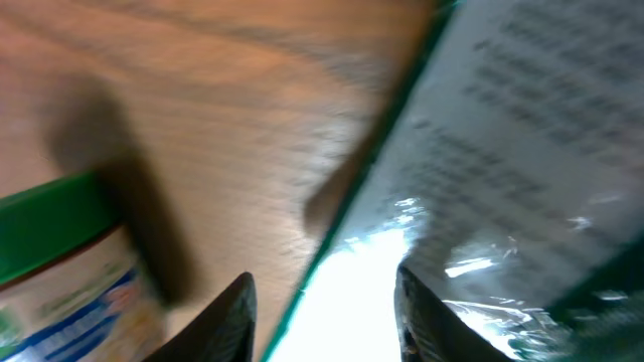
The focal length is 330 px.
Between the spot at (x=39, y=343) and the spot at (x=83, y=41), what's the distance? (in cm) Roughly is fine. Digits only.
10
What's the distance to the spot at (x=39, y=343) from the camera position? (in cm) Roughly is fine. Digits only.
11
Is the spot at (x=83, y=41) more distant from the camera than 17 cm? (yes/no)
no
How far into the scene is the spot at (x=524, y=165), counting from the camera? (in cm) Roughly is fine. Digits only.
7
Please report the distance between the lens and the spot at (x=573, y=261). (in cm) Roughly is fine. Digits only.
7
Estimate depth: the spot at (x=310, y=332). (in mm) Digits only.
126
